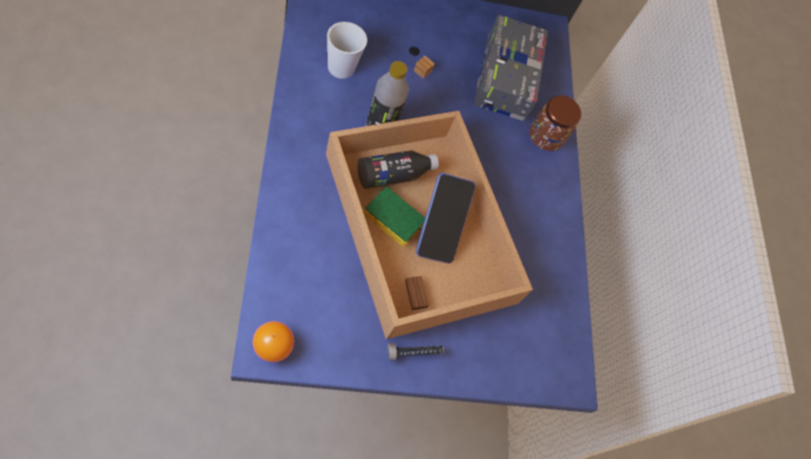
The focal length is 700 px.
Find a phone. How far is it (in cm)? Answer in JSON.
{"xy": [445, 218], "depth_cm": 127.3}
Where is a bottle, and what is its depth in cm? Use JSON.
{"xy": [389, 96], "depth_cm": 126.5}
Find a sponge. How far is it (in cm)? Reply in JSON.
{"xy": [394, 216], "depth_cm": 128.7}
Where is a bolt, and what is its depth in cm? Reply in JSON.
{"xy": [411, 350], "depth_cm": 119.4}
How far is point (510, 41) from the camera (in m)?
1.472
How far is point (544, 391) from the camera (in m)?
1.236
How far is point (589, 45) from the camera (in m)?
2.915
